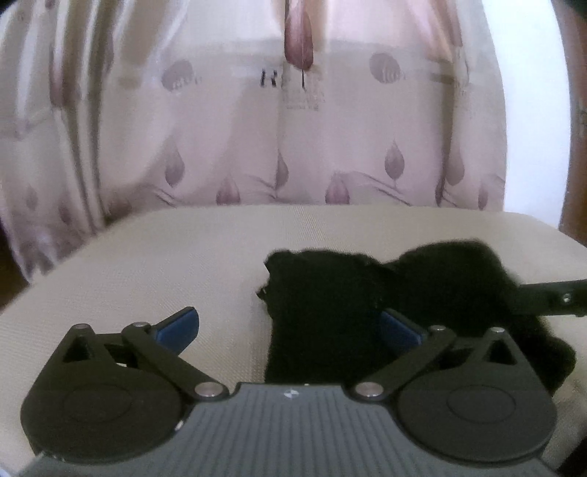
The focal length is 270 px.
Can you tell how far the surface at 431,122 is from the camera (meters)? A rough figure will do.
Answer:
0.56 meters
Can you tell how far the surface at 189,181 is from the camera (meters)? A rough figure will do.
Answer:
0.62 meters
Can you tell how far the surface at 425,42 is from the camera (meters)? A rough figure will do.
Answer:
0.48 meters
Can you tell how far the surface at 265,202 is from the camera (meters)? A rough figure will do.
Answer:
0.64 meters
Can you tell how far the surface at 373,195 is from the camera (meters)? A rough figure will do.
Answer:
0.64 meters
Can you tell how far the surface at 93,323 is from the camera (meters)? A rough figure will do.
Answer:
0.22 meters
